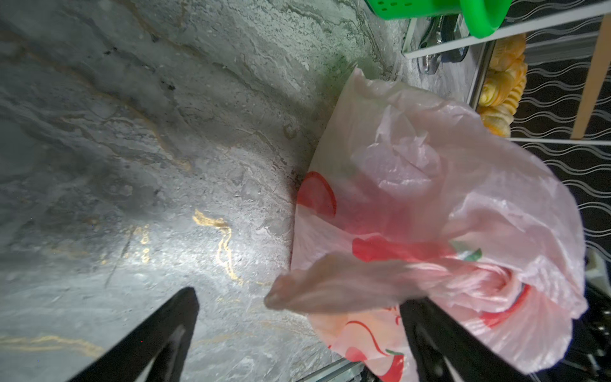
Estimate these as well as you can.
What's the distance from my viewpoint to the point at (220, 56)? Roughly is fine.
14cm
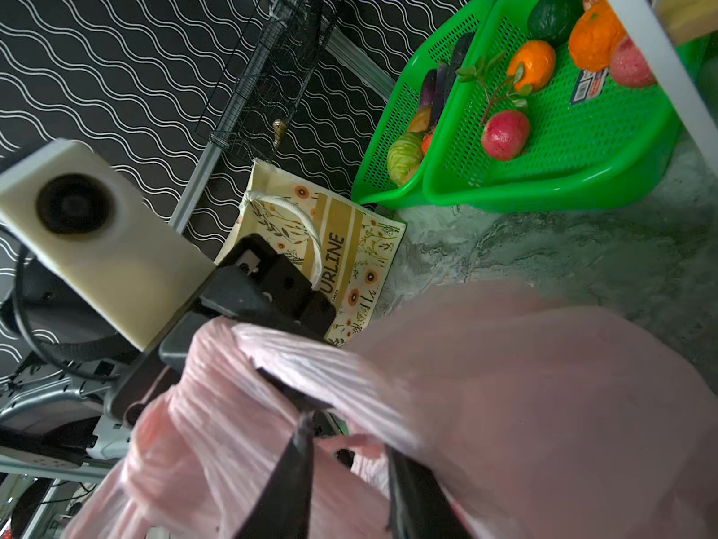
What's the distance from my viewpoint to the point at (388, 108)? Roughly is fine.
69cm
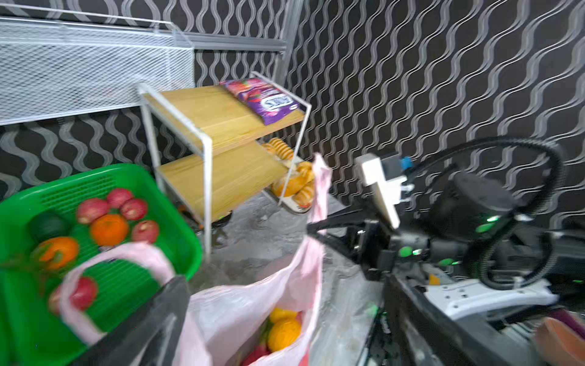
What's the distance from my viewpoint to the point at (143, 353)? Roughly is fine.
8cm
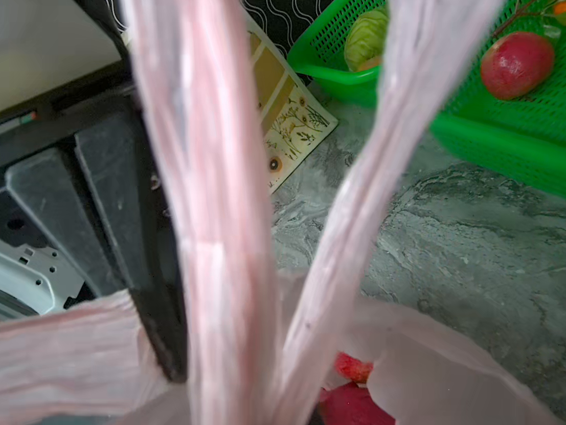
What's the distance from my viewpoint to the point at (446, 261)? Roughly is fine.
34cm
